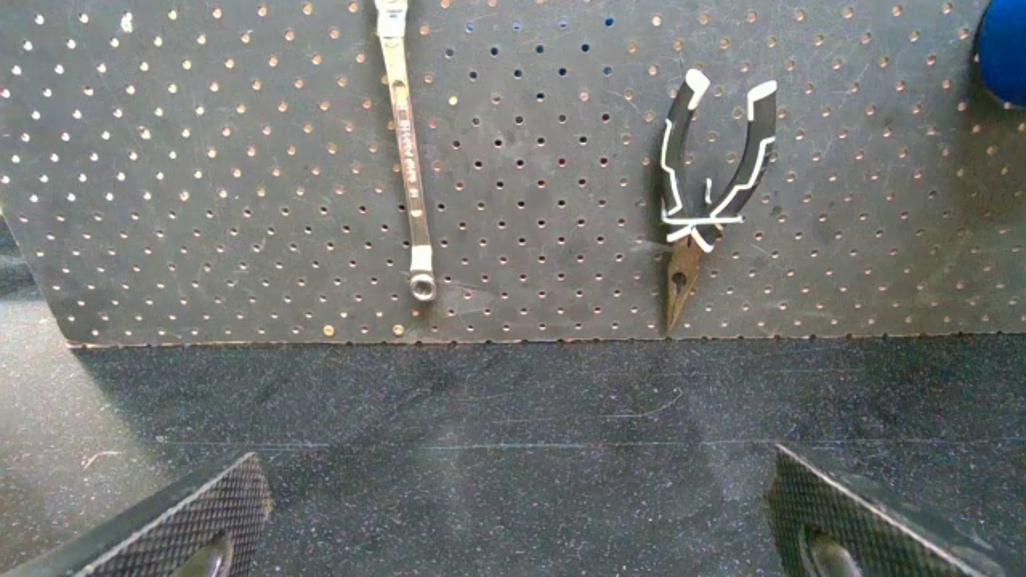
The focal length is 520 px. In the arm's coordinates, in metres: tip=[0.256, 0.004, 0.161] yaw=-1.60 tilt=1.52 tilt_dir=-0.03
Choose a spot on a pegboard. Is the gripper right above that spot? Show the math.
Pegboard: pixel (210, 191)
Going straight down, the gripper lands: below the image
Error right in the image ≈ -0.205 m
Error up in the image ≈ 0.246 m
Image right, in the arm's axes = (cos(yaw), sin(yaw)) = (cos(-1.60), sin(-1.60)) = (-0.029, -1.000)
Image up, in the arm's axes = (-sin(yaw), cos(yaw)) = (1.000, -0.029)
Move = error right × image right + error up × image up = -0.205 × (-0.029, -1.000) + 0.246 × (1.000, -0.029) = (0.252, 0.198) m
Target = tip + move = (0.256, 0.004) + (0.252, 0.198) = (0.508, 0.202) m
Distance to move = √(0.252² + 0.198²) = 0.320 m
Lined up (within 0.02 m)? 0.320 ≥ 0.02, so no
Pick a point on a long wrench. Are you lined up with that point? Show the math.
Long wrench: pixel (407, 145)
Going straight down, the gripper lands: below the image
Error right in the image ≈ -0.070 m
Error up in the image ≈ 0.237 m
Image right, in the arm's axes = (cos(yaw), sin(yaw)) = (cos(-1.60), sin(-1.60)) = (-0.029, -1.000)
Image up, in the arm's axes = (-sin(yaw), cos(yaw)) = (1.000, -0.029)
Move = error right × image right + error up × image up = -0.070 × (-0.029, -1.000) + 0.237 × (1.000, -0.029) = (0.239, 0.063) m
Target = tip + move = (0.256, 0.004) + (0.239, 0.063) = (0.495, 0.067) m
Distance to move = √(0.239² + 0.063²) = 0.247 m
Lined up (within 0.02 m)? 0.247 ≥ 0.02, so no
